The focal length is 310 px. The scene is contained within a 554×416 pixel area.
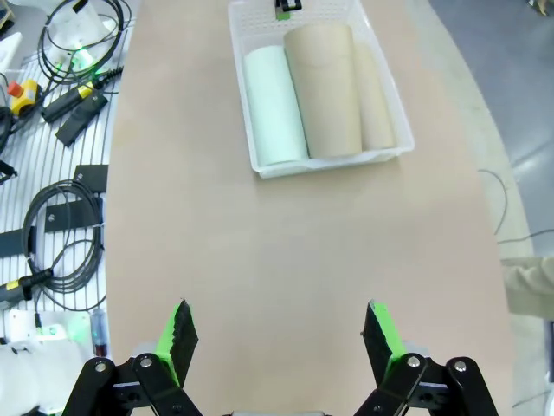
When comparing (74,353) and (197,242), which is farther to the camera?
(74,353)

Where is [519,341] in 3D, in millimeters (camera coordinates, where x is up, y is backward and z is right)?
(-634, -1173, 1240)

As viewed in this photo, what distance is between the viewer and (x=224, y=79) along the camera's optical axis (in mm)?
484

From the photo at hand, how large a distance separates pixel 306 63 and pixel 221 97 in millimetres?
193

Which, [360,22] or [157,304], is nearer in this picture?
[157,304]

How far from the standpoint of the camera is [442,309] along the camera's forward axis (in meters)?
0.388

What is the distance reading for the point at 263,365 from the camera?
0.370 metres

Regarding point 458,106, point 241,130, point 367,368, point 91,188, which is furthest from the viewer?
point 458,106

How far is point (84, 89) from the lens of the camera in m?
0.621

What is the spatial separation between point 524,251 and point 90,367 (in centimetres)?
180.1

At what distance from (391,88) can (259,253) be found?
29.1 centimetres

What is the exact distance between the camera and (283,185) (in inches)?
17.06

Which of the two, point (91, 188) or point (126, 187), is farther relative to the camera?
point (91, 188)

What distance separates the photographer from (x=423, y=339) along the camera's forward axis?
1.238 ft

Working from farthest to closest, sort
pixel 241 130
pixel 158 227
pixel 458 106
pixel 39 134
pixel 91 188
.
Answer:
pixel 458 106
pixel 39 134
pixel 91 188
pixel 241 130
pixel 158 227

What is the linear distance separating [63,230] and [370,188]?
0.599 metres

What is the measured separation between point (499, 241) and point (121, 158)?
160.0cm

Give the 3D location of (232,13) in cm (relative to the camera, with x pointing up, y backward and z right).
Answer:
(31.5, -40.8, -7.1)

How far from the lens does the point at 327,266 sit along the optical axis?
1.326 feet

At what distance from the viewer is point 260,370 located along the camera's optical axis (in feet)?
1.207

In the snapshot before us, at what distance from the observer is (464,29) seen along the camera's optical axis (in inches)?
66.82

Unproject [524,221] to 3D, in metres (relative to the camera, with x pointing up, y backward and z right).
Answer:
(-0.017, -1.316, 1.320)

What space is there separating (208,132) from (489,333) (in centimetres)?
53.0
